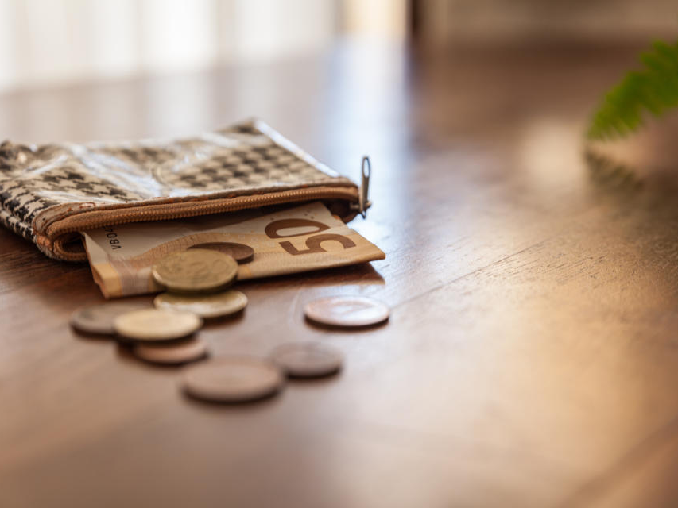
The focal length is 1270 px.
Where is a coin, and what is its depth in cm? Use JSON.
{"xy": [233, 379], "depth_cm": 27.2}
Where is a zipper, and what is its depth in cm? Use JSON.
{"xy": [191, 208], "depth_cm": 35.0}
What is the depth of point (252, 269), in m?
0.33
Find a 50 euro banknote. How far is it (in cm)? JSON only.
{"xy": [249, 228], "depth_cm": 35.5}
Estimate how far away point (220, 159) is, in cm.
40.0
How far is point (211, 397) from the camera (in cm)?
26.7
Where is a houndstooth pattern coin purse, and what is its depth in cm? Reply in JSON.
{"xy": [153, 183], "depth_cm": 38.2}
